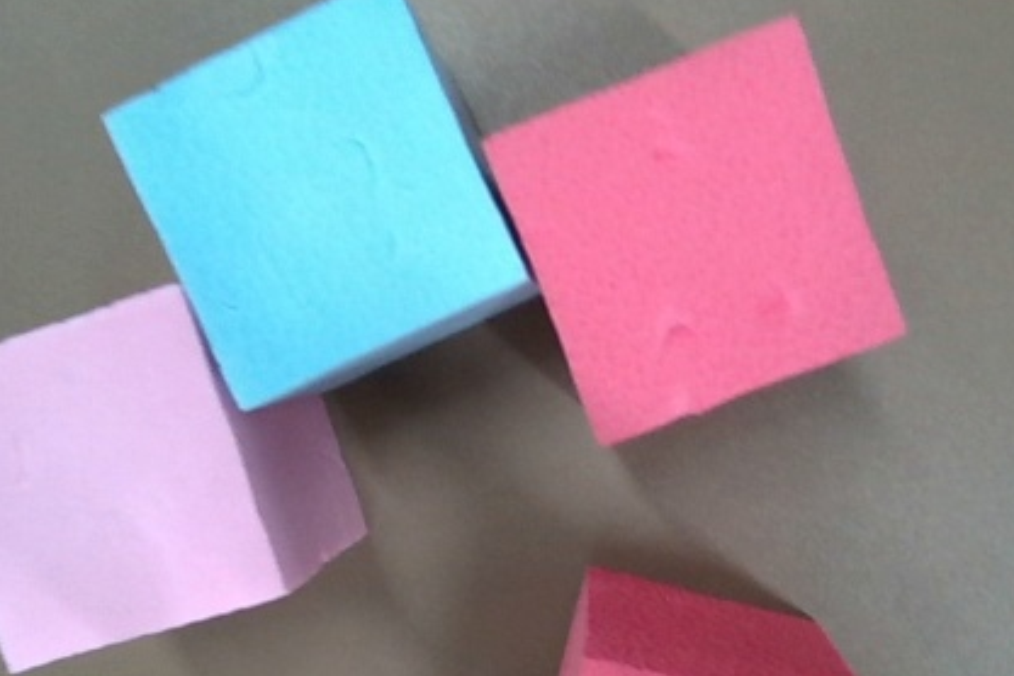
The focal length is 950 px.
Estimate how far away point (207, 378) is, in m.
0.177
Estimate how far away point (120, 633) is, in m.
0.183
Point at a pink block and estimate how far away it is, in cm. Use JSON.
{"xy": [127, 472], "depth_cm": 17.9}
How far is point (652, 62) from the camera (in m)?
0.223
